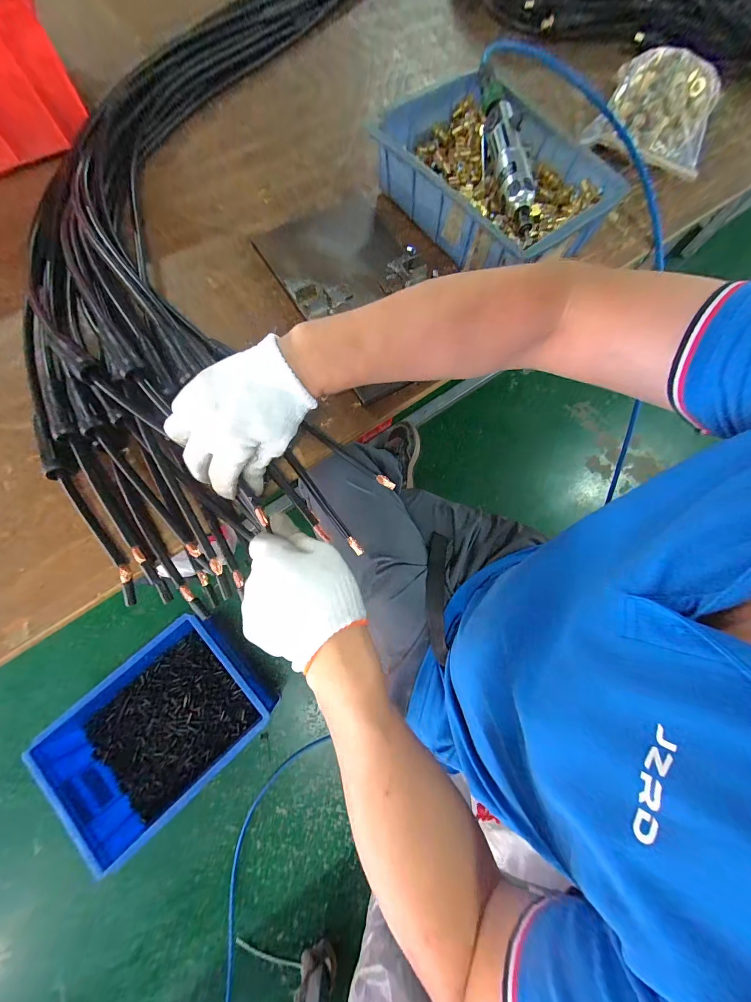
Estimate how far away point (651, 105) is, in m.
0.534
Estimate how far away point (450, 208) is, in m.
0.439
